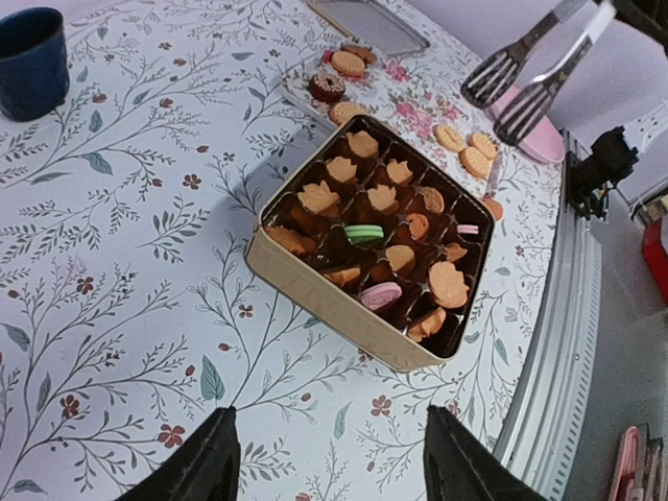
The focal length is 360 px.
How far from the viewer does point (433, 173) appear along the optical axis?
1.110 ft

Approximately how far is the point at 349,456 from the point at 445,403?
0.338ft

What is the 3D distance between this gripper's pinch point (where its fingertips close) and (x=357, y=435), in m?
0.184

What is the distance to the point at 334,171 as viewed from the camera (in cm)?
30.9

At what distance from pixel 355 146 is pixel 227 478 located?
30.5 cm

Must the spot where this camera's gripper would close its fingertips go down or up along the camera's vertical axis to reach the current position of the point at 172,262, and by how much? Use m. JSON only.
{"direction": "up", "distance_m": 0.039}

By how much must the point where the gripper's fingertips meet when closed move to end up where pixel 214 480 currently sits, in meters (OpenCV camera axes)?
(-0.030, 0.008, -0.020)

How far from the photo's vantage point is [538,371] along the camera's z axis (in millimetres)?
345

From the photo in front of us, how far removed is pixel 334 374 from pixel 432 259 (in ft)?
0.404

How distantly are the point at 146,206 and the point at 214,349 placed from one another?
0.427 feet

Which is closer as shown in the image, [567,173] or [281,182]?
[281,182]

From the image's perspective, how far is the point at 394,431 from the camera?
26.1 cm

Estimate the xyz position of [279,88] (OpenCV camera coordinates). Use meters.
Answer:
(-0.061, -0.184, 0.386)

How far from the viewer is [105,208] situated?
0.252 m

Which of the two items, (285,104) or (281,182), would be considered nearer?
(281,182)

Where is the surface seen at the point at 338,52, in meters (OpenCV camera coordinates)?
(0.011, -0.265, 0.442)

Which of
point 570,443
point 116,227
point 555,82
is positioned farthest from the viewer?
point 570,443

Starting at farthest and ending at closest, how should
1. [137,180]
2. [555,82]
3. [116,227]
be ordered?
1. [137,180]
2. [116,227]
3. [555,82]

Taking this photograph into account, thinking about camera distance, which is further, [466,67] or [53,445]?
[466,67]

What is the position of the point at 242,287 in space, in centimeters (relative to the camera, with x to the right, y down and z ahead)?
(-6.9, 3.3, 27.0)

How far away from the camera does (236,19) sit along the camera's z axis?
0.425m

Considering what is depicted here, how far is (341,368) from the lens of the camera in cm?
27.0

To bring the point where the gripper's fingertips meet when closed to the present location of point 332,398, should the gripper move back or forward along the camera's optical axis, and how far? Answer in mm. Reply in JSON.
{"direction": "forward", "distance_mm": 163}

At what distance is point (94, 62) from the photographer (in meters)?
0.307

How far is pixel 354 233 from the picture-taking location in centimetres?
27.2

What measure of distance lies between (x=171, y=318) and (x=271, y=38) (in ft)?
1.280

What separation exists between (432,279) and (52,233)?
1.017ft
